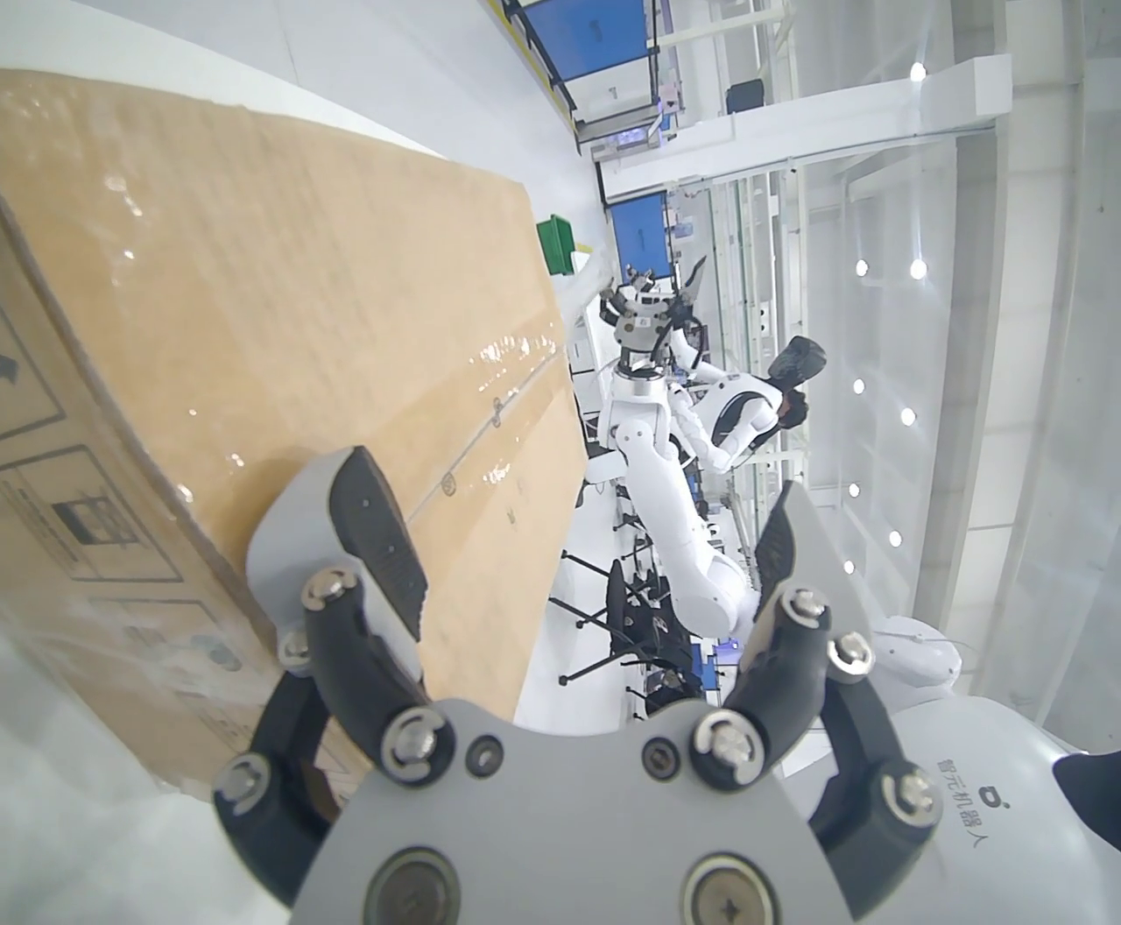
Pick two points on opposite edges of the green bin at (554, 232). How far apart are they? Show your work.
Real size ~ 24.6 cm
Edges: (551, 217), (563, 274)
Apparent size = sqrt((563 - 551)**2 + (274 - 217)**2) = 58 px
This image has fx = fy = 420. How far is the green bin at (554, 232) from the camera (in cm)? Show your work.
Distance = focal length * real size / apparent size = 420 * 24.6 / 58 = 178.1 cm
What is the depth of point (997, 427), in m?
3.86
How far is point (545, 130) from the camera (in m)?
3.49
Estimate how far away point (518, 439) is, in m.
0.24
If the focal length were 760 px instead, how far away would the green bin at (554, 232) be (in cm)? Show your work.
Distance = focal length * real size / apparent size = 760 * 24.6 / 58 = 322.3 cm
